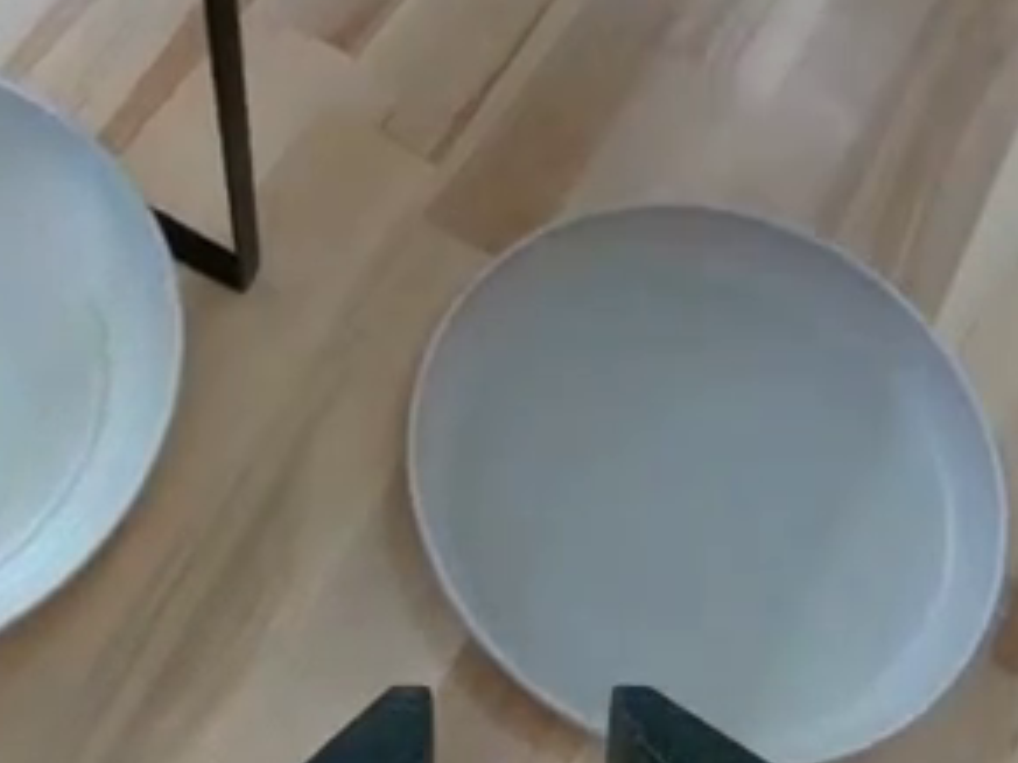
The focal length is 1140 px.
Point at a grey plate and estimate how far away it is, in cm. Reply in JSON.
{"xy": [711, 470], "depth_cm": 36.5}
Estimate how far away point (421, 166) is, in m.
0.392
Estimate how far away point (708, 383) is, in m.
0.375
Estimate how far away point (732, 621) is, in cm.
34.9
